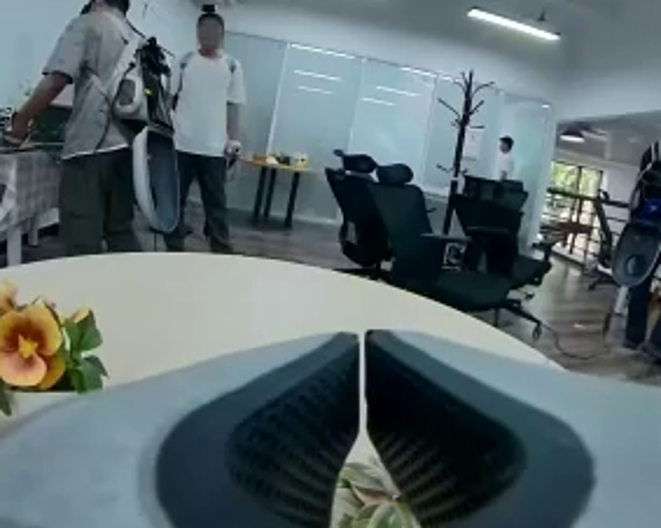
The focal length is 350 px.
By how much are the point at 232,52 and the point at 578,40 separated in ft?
17.397

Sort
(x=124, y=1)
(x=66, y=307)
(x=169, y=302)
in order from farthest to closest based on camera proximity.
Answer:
(x=124, y=1) > (x=169, y=302) > (x=66, y=307)

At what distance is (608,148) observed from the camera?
4.501 metres

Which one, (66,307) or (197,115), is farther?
(197,115)

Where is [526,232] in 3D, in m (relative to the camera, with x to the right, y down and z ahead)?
(3.060, -0.377, 5.080)

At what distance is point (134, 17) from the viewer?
2.547 m

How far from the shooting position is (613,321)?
8.572 ft

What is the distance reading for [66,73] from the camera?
108.9 cm

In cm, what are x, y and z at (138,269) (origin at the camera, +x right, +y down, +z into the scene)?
(-36.7, 2.4, 65.9)

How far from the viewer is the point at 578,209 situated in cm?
461.4

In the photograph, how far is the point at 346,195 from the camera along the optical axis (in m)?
2.327

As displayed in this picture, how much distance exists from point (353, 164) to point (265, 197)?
231.5 centimetres

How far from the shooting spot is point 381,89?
4297mm

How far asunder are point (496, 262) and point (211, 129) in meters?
2.097

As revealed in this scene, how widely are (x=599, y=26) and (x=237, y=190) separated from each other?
5790 mm

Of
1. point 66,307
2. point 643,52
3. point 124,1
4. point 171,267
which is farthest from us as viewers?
point 643,52

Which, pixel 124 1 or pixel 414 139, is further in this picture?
pixel 414 139

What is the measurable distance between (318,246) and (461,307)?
2172 mm

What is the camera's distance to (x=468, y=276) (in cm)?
191.7

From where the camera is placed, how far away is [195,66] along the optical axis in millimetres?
2069

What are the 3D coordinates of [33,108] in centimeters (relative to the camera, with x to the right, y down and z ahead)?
(-120.5, -53.2, 110.4)

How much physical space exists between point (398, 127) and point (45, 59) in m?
4.010

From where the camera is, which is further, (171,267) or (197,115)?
(197,115)
